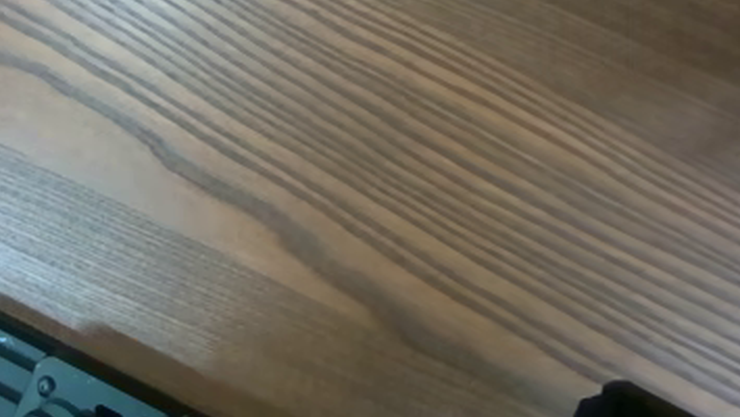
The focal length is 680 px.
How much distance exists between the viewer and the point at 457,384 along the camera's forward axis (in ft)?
1.193

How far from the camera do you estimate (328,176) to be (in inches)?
13.70

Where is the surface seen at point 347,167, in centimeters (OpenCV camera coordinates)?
(-1.3, -2.1, 34.8)

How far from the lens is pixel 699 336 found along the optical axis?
1.205 ft

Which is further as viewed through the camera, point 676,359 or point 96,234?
point 676,359

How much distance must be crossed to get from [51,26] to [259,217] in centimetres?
14.9

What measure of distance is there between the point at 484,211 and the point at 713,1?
150mm

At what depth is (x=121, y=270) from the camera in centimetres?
34.8

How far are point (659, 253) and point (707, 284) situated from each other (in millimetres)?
28

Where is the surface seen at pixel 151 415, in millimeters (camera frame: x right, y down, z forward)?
(-111, 105, 333)

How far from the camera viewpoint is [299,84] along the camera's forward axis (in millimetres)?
342

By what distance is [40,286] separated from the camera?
346mm

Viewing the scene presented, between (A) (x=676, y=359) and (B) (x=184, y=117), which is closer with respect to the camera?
(B) (x=184, y=117)

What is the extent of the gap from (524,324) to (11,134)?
0.286 metres

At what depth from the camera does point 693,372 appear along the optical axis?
36.9cm

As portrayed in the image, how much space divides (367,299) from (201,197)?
0.333ft

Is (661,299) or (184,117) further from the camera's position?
(661,299)

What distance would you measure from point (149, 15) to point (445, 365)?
237 millimetres

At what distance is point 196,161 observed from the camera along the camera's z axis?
1.126ft

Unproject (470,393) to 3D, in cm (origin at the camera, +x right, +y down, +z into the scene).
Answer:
(5.0, 9.5, 36.4)

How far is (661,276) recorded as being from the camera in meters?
0.363
